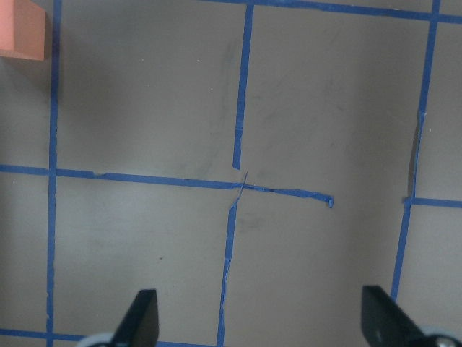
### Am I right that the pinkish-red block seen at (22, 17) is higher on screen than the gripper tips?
yes

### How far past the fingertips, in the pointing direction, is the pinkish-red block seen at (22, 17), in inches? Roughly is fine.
9

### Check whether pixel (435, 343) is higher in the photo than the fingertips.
no

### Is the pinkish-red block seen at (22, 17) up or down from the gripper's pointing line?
up

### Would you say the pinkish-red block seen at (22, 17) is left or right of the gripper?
left

